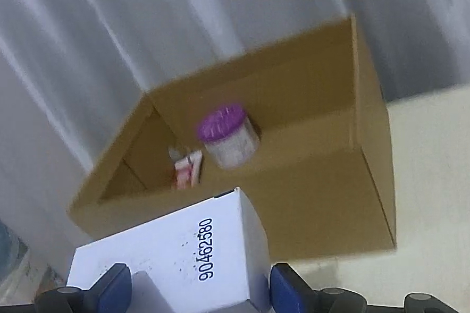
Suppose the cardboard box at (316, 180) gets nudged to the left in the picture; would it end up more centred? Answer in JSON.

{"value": "yes"}

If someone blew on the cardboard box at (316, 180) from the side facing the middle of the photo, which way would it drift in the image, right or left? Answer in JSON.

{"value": "right"}

